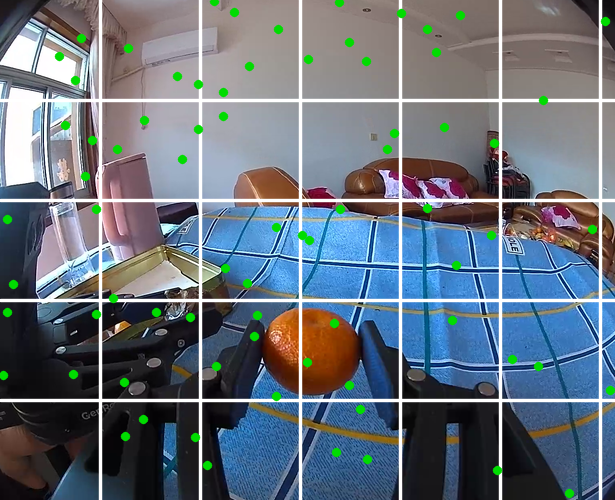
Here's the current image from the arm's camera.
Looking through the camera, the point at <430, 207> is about 2.2 metres away.
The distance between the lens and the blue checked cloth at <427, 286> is 0.3 metres.
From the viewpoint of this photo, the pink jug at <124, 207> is 0.4 metres away.
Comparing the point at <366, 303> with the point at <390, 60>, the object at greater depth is the point at <390, 60>.
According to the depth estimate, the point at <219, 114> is 2.1 metres from the camera.
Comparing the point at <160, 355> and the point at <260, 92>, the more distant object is the point at <260, 92>.
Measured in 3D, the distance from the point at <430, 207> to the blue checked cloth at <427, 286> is 2.3 metres.
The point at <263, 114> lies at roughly 2.2 metres from the camera.
